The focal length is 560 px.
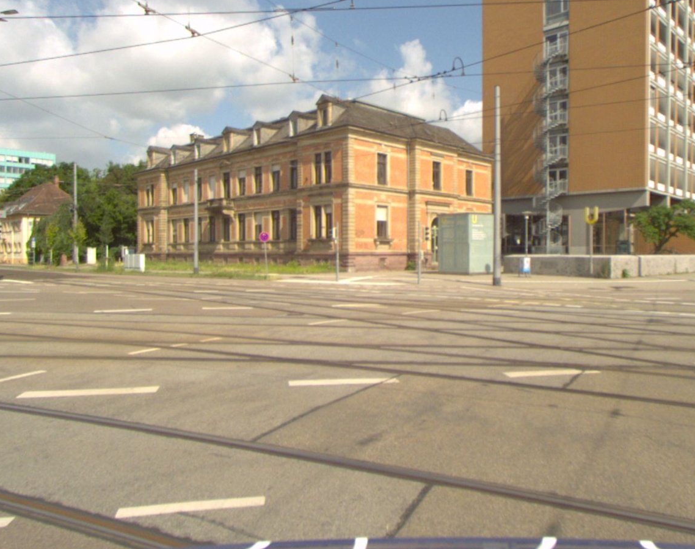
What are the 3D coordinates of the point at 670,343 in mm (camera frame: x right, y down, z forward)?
(6291, 1330, 10689)

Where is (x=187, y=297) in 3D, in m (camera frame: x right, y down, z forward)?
(-5.83, 0.82, 20.49)

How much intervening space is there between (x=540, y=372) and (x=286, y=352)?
4131 mm

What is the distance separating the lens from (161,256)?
62800 millimetres

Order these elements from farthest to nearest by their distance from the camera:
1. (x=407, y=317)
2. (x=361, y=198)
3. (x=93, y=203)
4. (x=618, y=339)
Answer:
(x=93, y=203) → (x=361, y=198) → (x=407, y=317) → (x=618, y=339)

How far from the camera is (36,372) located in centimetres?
805

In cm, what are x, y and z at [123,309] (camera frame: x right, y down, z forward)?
(-638, 99, 1606)

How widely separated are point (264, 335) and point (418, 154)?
36.6 m

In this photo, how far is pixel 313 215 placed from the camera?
44183 millimetres

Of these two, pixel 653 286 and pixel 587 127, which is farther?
pixel 587 127

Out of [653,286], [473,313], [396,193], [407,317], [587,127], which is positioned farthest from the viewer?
[587,127]

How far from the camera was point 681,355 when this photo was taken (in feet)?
31.0

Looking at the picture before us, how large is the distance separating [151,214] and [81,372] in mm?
60089

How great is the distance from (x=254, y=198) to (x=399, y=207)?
14280 millimetres

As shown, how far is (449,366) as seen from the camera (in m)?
8.80

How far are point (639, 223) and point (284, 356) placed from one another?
163 ft

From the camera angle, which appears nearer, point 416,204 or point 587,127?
point 416,204

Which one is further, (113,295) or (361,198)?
(361,198)

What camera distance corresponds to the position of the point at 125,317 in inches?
571

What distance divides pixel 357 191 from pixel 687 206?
105 feet

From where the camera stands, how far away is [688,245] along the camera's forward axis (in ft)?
175

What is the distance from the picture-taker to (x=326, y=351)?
31.2 feet

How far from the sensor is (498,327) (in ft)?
43.2
